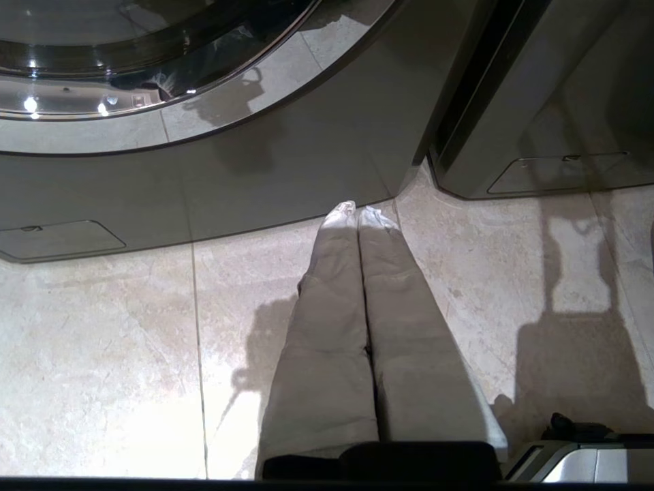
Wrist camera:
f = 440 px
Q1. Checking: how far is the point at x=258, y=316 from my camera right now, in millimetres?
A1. Approximately 695 millimetres.

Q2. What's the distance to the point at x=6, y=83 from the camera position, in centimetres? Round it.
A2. Depth: 34 centimetres.

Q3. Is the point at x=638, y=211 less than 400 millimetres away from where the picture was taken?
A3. No.

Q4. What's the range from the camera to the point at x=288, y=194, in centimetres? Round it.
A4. Around 62 centimetres.

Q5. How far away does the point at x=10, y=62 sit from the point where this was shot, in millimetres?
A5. Roughly 334 millimetres.

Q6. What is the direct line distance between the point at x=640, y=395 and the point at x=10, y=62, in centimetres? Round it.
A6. Close to 87 centimetres.

